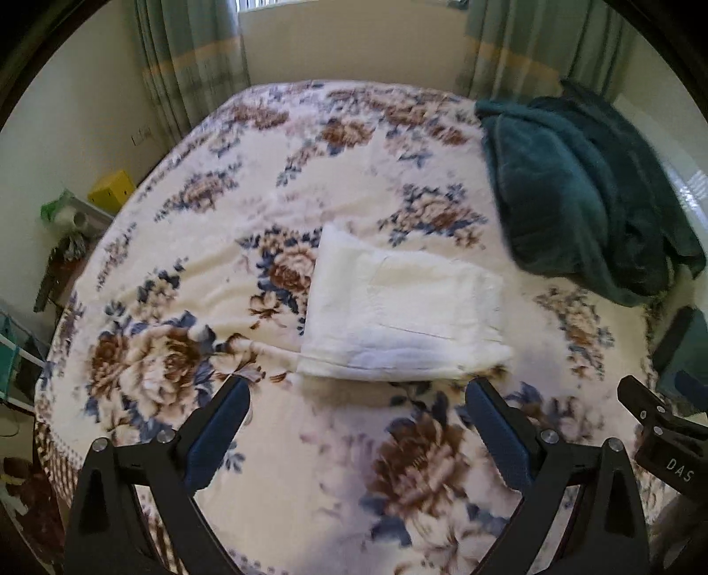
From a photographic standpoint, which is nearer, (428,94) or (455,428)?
(455,428)

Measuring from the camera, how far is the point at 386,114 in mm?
765

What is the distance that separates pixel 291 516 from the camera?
0.267 metres

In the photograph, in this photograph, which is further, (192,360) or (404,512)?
(192,360)

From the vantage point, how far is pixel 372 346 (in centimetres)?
36.8

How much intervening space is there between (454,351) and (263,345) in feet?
0.923

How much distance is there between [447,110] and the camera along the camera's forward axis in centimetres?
80.2

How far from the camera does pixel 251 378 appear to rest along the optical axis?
0.362 metres

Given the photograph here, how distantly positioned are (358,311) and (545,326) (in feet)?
1.181

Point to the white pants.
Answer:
(402, 310)

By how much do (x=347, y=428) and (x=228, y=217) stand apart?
47.0 centimetres

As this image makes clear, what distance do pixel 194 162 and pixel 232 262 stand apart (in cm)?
49.2

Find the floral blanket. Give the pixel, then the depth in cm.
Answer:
(199,266), 45.2 cm

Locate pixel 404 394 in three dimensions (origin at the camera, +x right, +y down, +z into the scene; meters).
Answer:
(0.067, 0.136, 0.365)

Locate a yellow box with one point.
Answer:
(113, 190)

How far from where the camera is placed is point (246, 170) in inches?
23.78

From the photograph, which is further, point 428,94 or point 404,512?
point 428,94

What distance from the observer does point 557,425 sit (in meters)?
0.334

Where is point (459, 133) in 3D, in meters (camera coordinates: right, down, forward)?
(0.329, -0.532, 0.715)

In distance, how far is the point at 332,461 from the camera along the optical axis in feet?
1.024
